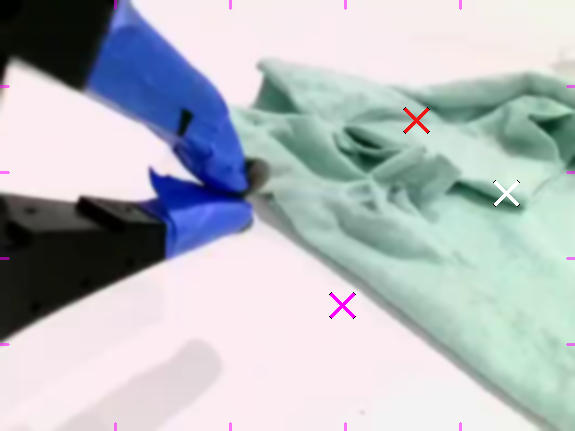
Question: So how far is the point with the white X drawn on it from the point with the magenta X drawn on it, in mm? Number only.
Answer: 91

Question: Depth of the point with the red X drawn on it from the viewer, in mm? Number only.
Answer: 230

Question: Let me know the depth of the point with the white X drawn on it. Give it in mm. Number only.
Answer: 192

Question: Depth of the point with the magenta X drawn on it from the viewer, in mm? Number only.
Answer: 156

